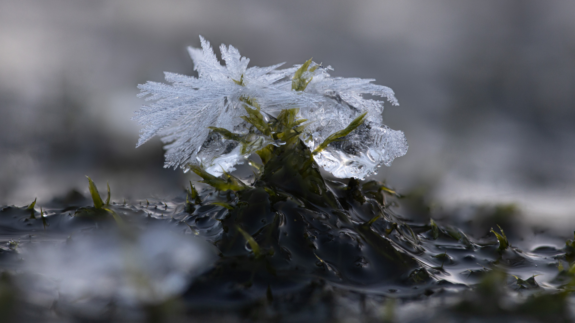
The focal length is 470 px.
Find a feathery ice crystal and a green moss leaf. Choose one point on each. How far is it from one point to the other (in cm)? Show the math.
Feathery ice crystal: pixel (268, 96), depth ≈ 2.8 cm
Green moss leaf: pixel (219, 181), depth ≈ 2.8 cm
Difference in the image plane ≈ 0.6 cm
Depth difference = 2.8 - 2.8 = 0.0 cm
Distance = sqrt(difference in the image plane^2 + depth difference^2) = sqrt(0.6^2 + 0.0^2) = 0.6 cm
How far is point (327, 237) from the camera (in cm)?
2.7
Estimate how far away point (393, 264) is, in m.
0.027
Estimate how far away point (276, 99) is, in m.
0.028
